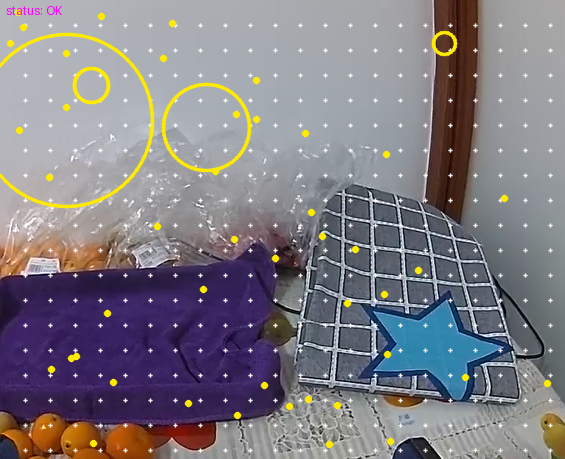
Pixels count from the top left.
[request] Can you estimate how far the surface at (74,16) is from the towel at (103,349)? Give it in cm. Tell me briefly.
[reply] Straight line: 46.5 cm.
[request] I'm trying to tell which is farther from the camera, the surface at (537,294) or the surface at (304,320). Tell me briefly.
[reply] The surface at (537,294), by depth.
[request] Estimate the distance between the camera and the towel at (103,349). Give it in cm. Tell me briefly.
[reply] Maybe 42.9 cm.
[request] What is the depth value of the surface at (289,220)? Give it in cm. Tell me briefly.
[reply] Maybe 53.9 cm.
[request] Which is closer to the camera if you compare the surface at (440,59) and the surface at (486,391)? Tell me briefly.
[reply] Closer: the surface at (486,391)
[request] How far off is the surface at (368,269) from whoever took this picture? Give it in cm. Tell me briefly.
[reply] I'd estimate 52.9 cm.
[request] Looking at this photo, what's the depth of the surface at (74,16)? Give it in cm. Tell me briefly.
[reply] Maybe 53.2 cm.
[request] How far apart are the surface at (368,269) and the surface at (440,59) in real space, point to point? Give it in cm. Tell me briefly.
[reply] Roughly 40.1 cm.
